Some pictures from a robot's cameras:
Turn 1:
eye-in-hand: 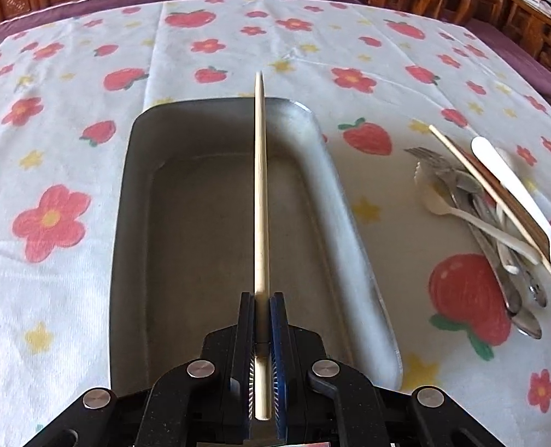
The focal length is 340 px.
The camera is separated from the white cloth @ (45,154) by ten inches.
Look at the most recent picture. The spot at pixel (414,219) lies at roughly ten inches from the camera.
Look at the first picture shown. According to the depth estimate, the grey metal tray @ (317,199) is nine inches from the camera.
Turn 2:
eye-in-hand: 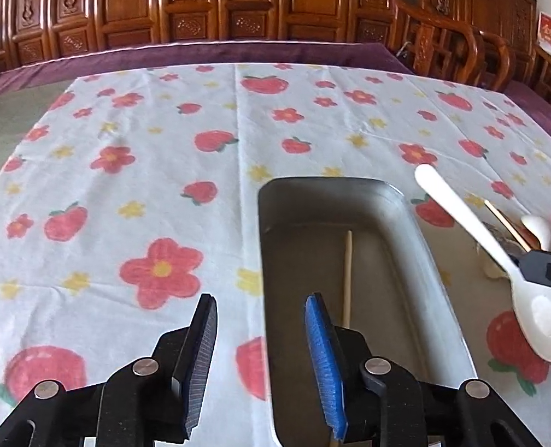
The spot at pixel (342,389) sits three inches from the camera.
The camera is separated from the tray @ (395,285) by eleven inches.
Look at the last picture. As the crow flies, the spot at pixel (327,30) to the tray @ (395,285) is forty-six inches.
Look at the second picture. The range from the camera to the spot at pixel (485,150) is eighteen inches.
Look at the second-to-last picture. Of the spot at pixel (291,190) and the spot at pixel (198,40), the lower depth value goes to the spot at pixel (291,190).
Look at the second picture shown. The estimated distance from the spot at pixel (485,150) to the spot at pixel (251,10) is thirty-nine inches.
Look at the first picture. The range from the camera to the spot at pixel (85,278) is eight inches.
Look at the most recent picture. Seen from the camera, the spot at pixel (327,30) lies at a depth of forty-four inches.
